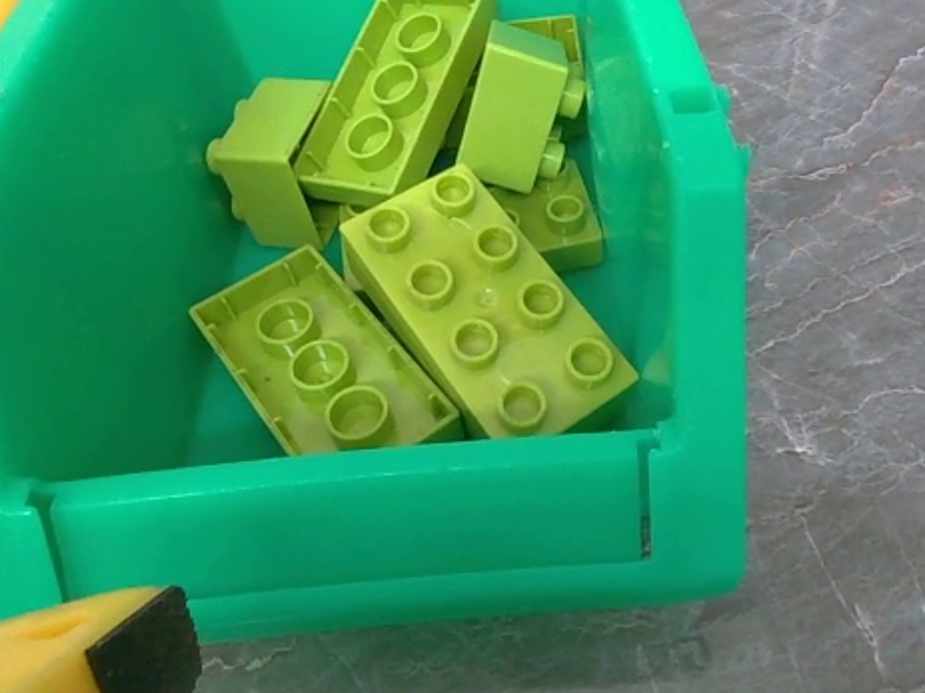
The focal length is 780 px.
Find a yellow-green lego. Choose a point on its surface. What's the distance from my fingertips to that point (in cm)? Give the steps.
Where the fingertips would meet: pixel (576, 624), depth ≈ 9.3 cm
Yellow-green lego: pixel (456, 278), depth ≈ 16.2 cm
Forward = object depth - fingertip depth = 16.2 - 9.3 = 6.9 cm
Right of the fingertips ≈ -2.5 cm
Down from the fingertips ≈ -4.6 cm
Distance = √(forward² + right² + down²) = √(6.9² + (-2.5)² + (-4.6)²) = 8.7 cm
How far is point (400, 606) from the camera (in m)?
0.120
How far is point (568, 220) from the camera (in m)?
0.189
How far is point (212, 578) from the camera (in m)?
0.117
